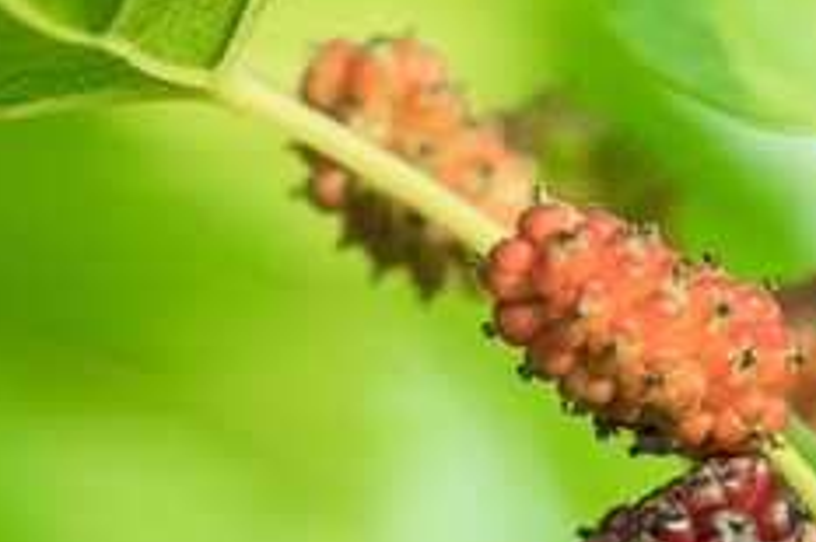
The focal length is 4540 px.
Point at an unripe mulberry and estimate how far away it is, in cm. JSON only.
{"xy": [642, 333], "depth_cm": 28.6}
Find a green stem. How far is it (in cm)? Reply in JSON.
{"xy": [453, 218], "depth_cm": 29.0}
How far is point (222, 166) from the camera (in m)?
0.45
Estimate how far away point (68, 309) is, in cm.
44.3
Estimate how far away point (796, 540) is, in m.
0.29
